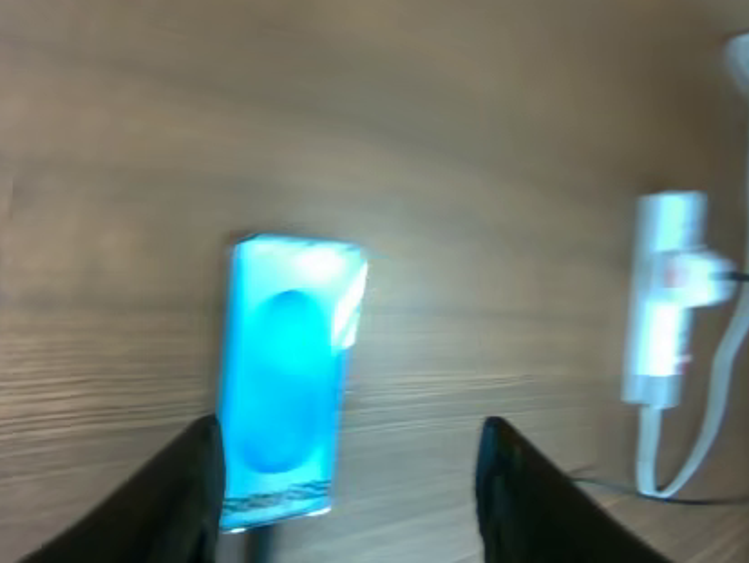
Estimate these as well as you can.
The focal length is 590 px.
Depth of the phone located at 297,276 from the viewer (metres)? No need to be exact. 0.30 metres
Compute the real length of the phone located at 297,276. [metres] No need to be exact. 0.14 metres
